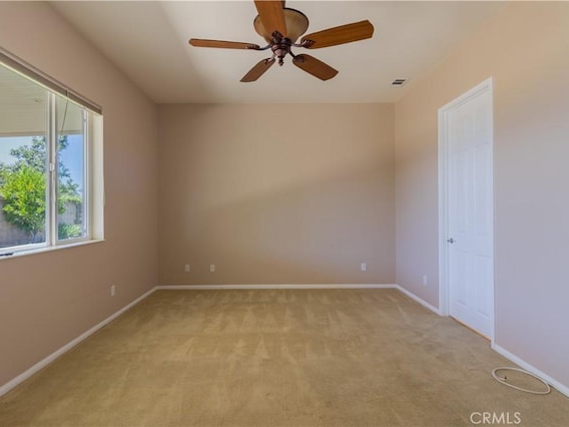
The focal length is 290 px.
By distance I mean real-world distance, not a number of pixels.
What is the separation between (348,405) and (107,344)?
2119 millimetres

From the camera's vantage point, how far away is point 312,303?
3.82 meters

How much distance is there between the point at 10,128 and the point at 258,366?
8.32 feet

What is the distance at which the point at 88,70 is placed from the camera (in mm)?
2741

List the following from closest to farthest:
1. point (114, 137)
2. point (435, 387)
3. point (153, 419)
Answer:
point (153, 419)
point (435, 387)
point (114, 137)

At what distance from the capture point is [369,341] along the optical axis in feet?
8.84

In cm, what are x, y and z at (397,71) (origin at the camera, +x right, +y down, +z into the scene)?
(135, -170, 354)

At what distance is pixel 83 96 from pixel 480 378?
404 cm

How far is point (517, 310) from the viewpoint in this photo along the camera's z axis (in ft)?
7.66

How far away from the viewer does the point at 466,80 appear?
2.93m

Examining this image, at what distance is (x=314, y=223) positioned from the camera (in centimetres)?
460

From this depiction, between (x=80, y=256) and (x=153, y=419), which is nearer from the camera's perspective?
(x=153, y=419)

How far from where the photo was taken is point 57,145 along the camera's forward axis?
8.01 ft

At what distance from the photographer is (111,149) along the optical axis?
3191mm

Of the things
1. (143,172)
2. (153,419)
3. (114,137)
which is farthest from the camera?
(143,172)

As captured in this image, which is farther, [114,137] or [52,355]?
[114,137]

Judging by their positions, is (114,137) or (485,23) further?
(114,137)

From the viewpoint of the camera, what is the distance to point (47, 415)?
1.66m

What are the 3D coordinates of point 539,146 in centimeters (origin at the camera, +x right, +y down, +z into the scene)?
(180, -47, 213)

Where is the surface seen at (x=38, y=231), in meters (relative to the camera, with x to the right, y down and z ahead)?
(-2.01, 0.14, 2.30)

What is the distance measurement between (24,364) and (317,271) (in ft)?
11.5

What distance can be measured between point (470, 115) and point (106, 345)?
13.4ft

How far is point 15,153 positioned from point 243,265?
3.08 metres
